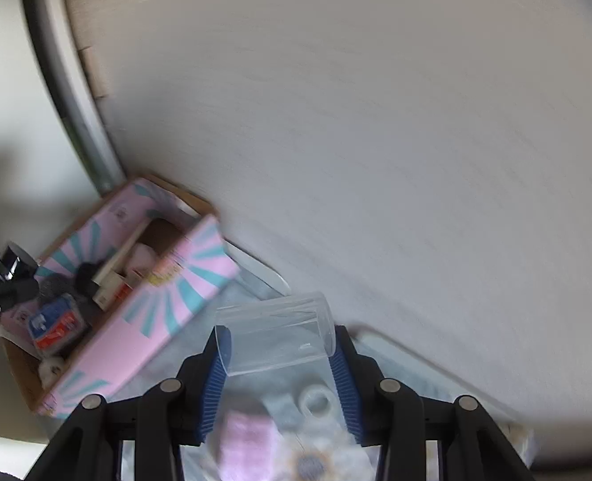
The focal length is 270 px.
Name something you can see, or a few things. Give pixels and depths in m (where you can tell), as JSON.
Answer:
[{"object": "clear plastic cup", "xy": [277, 334]}, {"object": "ring", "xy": [315, 403]}, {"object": "roll", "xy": [246, 450], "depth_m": 0.198}, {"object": "grey pole", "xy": [69, 94], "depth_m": 0.238}, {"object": "box", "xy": [153, 312], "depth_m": 0.261}]

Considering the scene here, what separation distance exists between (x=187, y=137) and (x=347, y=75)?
0.595 feet

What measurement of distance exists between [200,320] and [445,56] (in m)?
0.345

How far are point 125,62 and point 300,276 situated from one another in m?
0.311

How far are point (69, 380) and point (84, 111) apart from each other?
34.2cm

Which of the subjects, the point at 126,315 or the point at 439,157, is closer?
the point at 439,157

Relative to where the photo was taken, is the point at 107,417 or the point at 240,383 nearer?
the point at 107,417

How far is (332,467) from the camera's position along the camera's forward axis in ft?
0.686

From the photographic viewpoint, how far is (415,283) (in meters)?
0.202

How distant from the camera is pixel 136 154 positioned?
0.336 m

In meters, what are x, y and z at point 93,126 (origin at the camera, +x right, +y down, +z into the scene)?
(-0.282, -0.171, 0.283)

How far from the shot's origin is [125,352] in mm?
240

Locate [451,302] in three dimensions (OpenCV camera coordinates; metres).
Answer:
(0.126, 0.047, 0.189)

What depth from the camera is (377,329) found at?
279mm

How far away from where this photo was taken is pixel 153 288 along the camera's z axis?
24.9cm

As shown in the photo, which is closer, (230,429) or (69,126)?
(230,429)

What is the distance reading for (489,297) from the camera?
161 mm

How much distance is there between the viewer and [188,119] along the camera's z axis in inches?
8.92
